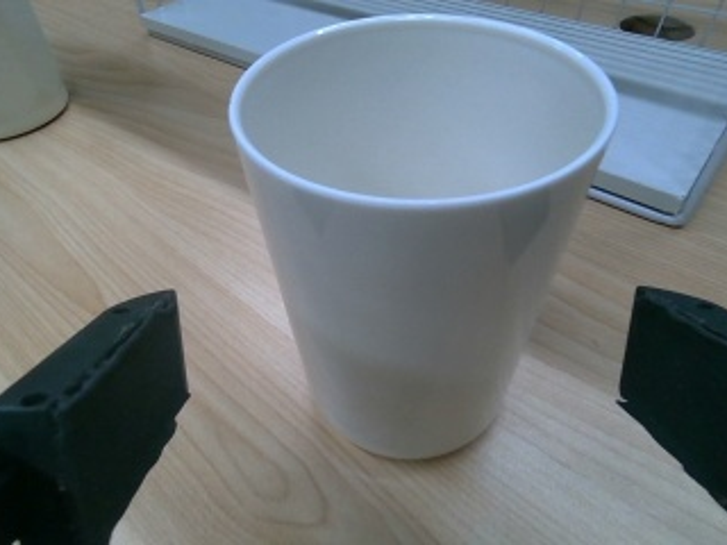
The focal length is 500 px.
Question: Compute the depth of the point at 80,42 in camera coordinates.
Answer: That's 38.2 centimeters.

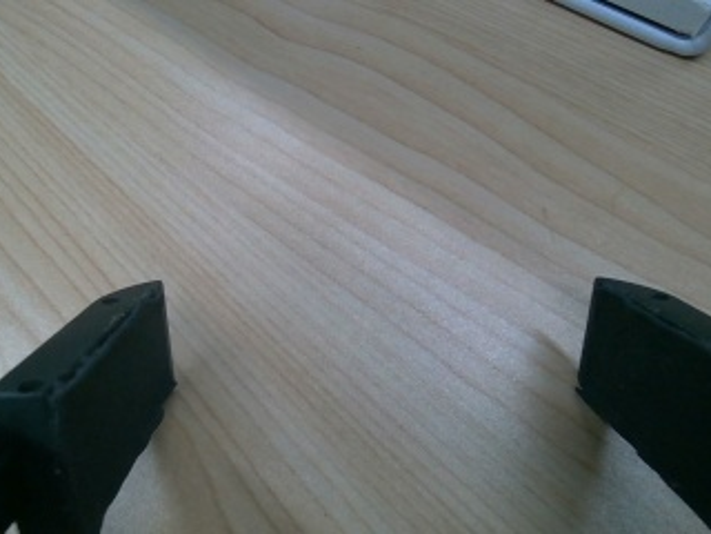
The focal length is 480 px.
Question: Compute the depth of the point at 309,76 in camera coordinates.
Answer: That's 14.1 centimeters.

